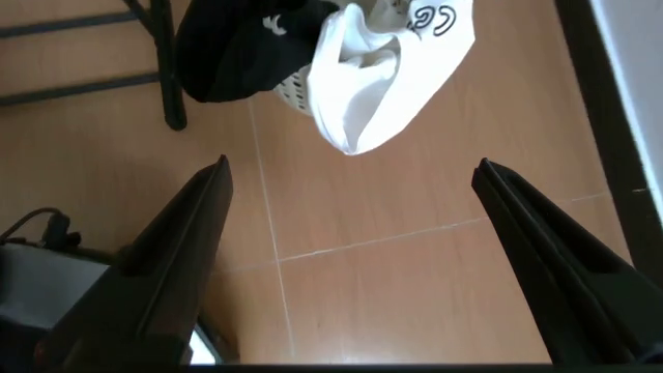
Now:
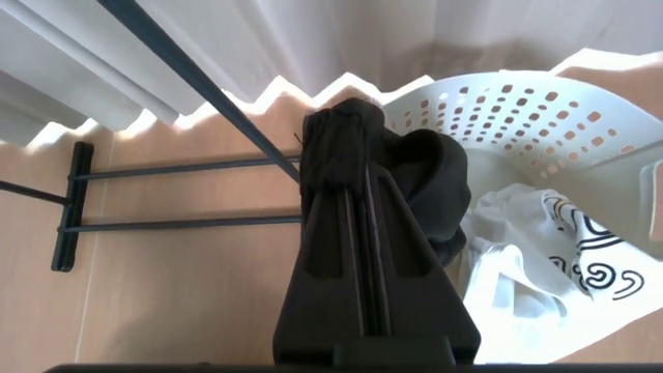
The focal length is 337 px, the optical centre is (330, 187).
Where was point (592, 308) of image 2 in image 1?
[419, 43]
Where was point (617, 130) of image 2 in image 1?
out of view
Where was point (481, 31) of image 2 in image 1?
out of view
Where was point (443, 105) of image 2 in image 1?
out of view
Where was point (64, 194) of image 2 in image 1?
out of view
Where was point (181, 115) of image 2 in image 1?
out of view
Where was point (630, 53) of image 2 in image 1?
out of view
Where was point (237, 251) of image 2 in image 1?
[85, 127]
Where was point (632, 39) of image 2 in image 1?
out of view
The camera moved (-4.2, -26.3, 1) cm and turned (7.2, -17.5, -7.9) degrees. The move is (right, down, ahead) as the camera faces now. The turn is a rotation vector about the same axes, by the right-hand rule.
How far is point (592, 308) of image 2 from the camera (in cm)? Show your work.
Same point in image 1: (419, 43)
Lens distortion: small
Without the rotation = (419, 43) rotated by (-7.2, 17.5, 7.9) degrees = (555, 96)
Disparity in y = 96 - 308 = -212 px
Pixels from centre = 96 - 187 = -91 px
Depth = (focal length * move down - pixels from centre * move ahead) / disparity = (337 * (-26.3) - (-91) * 1) / (-212) = (-8863.1 - (-91)) / (-212) = -8772.1 / (-212) = 41.4 cm
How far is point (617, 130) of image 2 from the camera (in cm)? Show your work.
Same point in image 1: out of view, so can't triangulate
Depth ≈ 51.9 cm
